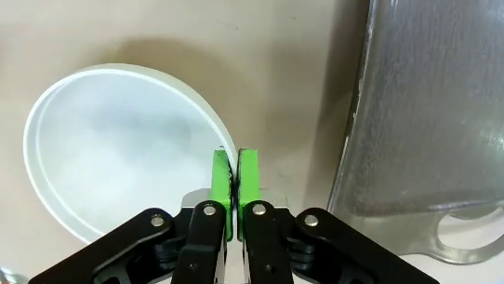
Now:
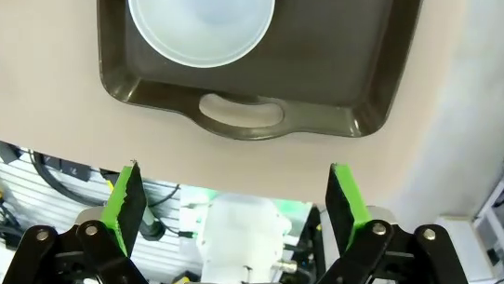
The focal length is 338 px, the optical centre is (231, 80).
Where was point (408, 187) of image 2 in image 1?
hidden
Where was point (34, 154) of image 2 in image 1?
hidden
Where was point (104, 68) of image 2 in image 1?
hidden
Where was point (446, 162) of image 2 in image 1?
hidden
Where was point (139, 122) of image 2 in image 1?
hidden
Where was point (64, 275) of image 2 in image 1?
on the gripper
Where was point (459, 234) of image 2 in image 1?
hidden
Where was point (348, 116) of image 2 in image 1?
out of view
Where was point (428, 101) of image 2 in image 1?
out of view
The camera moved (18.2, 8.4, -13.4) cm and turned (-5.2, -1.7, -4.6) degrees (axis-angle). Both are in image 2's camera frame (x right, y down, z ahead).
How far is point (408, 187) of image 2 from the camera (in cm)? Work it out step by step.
Match in image 1: hidden, so can't triangulate
Depth ≈ 154.0 cm
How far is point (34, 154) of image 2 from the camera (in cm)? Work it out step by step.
Match in image 1: hidden, so can't triangulate
Depth ≈ 59.2 cm
